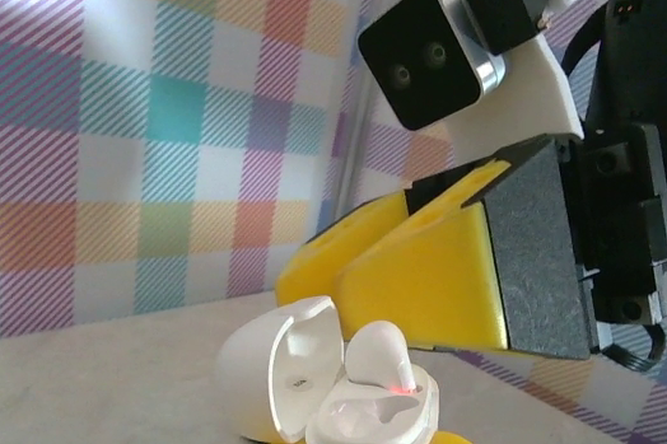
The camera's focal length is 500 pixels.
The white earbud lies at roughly ten centimetres from the camera.
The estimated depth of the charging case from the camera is eight centimetres.
